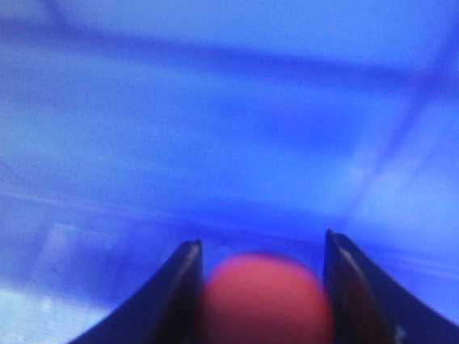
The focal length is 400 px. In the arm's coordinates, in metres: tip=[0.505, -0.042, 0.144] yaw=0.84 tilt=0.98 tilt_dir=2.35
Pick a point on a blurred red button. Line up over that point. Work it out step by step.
Blurred red button: pixel (265, 309)
Spot straight below the gripper: (266, 268)
Gap right in the image ≈ -0.002 m
Gap up in the image ≈ -0.015 m
Image right, in the arm's axes = (cos(yaw), sin(yaw)) = (cos(0.84), sin(0.84)) = (0.667, 0.745)
Image up, in the arm's axes = (-sin(yaw), cos(yaw)) = (-0.745, 0.667)
Move = gap right × image right + gap up × image up = -0.002 × (0.667, 0.745) + (-0.015) × (-0.745, 0.667) = (0.010, -0.011) m
New position = tip + move = (0.505, -0.042) + (0.010, -0.011) = (0.515, -0.053) m
Length of the move = √(0.010² + (-0.011)²) = 0.015 m
Lined up to begin with (within 0.02 m)? 0.015 < 0.02, so yes
